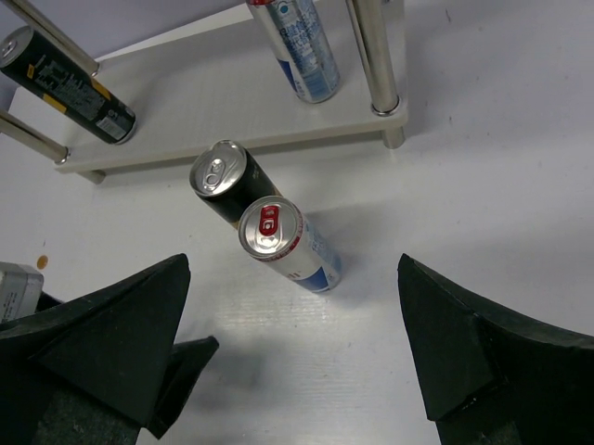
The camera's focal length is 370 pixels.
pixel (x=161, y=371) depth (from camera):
12.4 centimeters.
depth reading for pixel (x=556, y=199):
34.1 centimeters.
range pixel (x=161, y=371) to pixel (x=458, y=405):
9.4 centimeters.
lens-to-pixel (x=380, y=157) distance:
42.1 centimeters.
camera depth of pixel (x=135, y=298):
10.4 centimeters.
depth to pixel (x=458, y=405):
8.9 centimeters.
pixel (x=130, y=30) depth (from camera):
66.8 centimeters.
